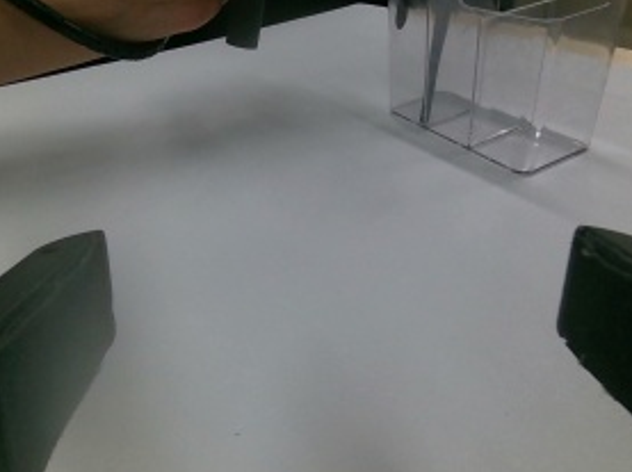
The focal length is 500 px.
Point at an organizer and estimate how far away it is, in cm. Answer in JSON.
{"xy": [505, 19], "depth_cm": 24.9}
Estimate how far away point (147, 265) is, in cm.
25.2
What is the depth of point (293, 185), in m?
0.299
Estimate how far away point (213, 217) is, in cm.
28.1
